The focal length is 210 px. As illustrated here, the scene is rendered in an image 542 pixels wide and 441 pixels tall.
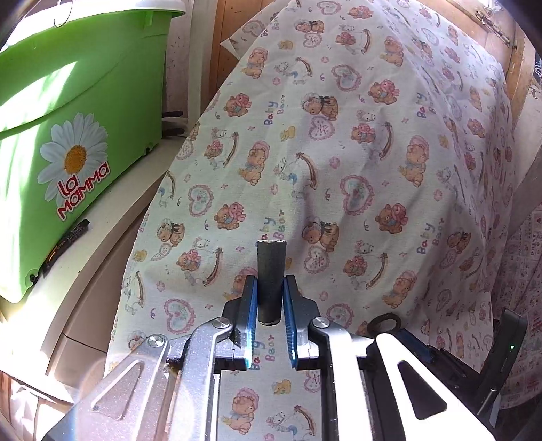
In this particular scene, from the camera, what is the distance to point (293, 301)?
0.312 ft

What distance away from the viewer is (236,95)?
0.22 m

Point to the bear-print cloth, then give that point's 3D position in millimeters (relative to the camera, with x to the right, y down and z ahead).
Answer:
(338, 151), at (62, -64, 181)

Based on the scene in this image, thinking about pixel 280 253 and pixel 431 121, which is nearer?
pixel 280 253

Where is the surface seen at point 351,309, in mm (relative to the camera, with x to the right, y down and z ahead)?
(88, 96, 207)

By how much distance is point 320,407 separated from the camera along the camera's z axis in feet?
0.47

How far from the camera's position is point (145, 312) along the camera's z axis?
170mm

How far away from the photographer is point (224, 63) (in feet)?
0.99

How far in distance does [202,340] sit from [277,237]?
0.13m

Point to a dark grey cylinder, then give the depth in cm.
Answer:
(270, 272), 11.6 cm

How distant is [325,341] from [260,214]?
0.491ft

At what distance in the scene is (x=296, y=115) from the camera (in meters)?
0.20

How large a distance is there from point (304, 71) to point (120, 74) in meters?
0.23

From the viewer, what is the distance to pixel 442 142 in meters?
0.15

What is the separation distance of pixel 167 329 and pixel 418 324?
0.29 m

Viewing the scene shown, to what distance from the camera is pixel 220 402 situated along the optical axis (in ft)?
0.45

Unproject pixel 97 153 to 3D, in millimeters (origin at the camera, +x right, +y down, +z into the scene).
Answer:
(-227, -91, 202)

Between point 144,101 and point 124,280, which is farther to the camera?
point 144,101
